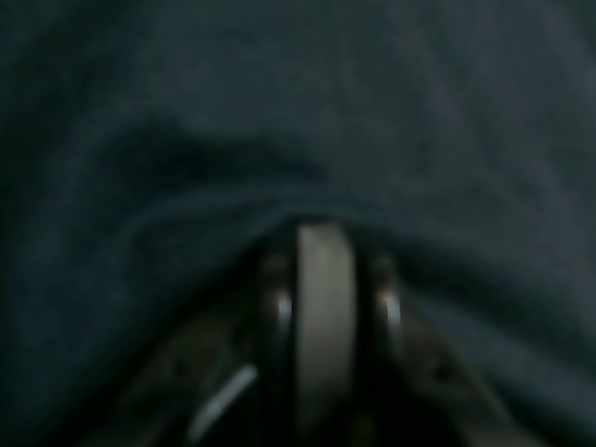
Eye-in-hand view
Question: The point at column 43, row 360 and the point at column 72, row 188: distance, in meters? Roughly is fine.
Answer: 0.03

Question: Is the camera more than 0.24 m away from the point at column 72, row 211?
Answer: no

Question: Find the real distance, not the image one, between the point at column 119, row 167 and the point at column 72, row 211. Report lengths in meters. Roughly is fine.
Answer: 0.01

